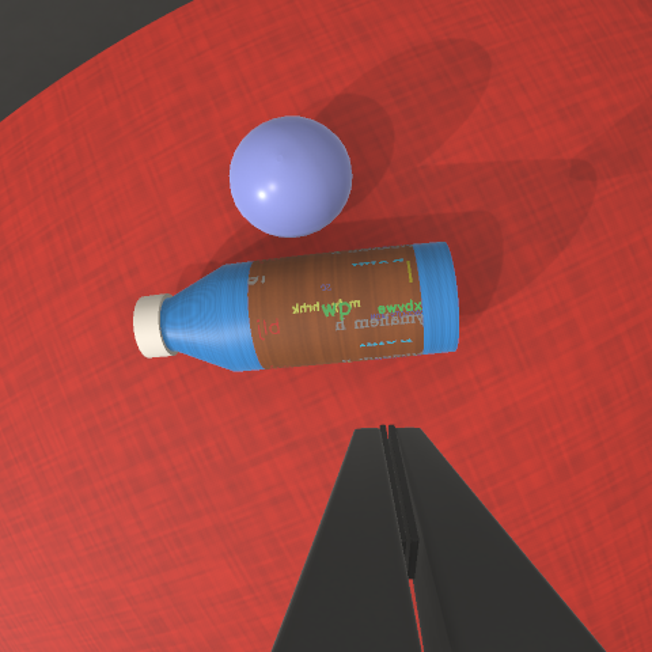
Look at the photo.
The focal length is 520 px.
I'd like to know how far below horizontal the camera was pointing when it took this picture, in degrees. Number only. 85
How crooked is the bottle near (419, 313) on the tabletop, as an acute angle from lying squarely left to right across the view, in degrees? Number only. 6
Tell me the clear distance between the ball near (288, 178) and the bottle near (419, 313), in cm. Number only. 0.9
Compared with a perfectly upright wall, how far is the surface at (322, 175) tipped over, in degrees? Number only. 50
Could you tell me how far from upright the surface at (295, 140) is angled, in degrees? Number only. 68
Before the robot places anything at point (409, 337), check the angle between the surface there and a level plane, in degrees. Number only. 40
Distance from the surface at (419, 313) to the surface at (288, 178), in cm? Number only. 7.6
